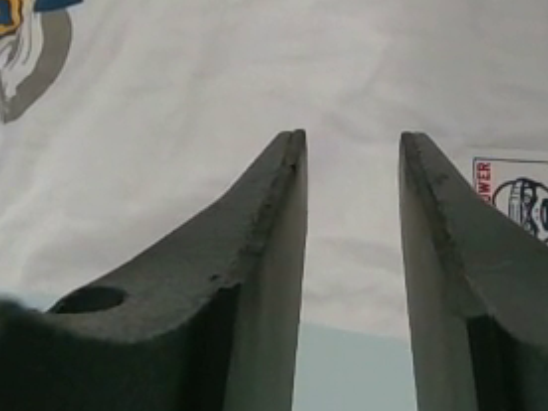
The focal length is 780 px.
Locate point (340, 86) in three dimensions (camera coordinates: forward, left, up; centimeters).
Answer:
(28.5, -2.5, 4.3)

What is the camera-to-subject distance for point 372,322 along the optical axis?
0.967 ft

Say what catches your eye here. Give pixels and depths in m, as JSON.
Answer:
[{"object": "small label", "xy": [531, 193], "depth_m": 0.249}]

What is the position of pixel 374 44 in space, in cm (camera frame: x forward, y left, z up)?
(27.3, -3.6, 5.6)

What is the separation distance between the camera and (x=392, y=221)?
0.28 metres

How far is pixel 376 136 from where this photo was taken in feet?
0.92

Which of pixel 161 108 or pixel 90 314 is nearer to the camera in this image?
pixel 90 314

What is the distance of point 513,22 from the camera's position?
242 millimetres

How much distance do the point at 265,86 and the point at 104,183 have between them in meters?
0.10

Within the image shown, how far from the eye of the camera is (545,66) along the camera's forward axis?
9.38 inches

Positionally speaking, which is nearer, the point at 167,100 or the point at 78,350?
the point at 78,350

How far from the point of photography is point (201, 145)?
1.075 ft

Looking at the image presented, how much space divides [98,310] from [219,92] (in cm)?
24.7

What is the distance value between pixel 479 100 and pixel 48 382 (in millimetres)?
227

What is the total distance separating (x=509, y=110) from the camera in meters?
0.25

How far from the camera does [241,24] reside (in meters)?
0.31

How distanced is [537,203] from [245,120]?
121 mm
